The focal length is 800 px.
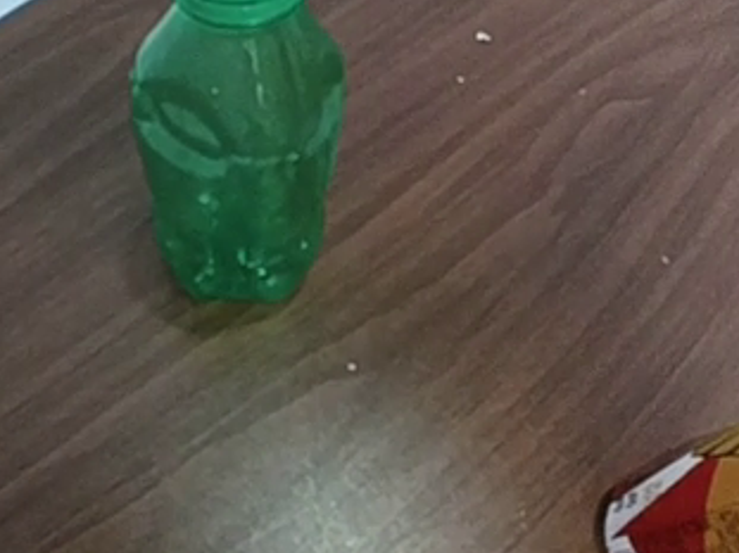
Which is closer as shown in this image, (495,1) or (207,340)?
(207,340)

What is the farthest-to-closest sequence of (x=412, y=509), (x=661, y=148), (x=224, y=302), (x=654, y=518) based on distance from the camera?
(x=661, y=148), (x=224, y=302), (x=412, y=509), (x=654, y=518)

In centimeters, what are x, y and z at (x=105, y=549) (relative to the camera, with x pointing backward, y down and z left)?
(-25.1, 9.3, 9.0)

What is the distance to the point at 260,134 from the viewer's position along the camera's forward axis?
203mm

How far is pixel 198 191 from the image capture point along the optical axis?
0.22 m

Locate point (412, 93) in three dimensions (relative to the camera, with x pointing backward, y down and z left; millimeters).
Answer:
(-354, -82, -20)

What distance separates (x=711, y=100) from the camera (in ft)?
1.26

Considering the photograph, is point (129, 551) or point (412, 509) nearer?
point (129, 551)

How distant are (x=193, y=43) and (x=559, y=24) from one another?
0.26 metres

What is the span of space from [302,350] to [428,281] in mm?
58

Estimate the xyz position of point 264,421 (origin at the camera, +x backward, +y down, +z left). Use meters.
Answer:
(-0.280, 0.052, 0.037)

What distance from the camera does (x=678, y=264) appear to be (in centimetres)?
33.7

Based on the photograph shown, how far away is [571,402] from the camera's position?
301 mm

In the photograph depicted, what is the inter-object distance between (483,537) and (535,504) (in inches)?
0.94

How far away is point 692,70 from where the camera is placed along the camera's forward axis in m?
0.39

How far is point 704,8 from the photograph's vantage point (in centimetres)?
41.8

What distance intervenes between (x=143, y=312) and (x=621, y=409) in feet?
0.62

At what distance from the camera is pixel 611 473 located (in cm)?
29.1

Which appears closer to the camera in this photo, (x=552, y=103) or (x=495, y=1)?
(x=552, y=103)

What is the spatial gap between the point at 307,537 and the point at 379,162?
15.6cm

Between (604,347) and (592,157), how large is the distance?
0.09 m

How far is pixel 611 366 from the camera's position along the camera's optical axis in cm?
31.0

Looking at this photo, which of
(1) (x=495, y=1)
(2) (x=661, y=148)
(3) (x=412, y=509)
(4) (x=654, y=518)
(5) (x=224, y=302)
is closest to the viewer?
(4) (x=654, y=518)
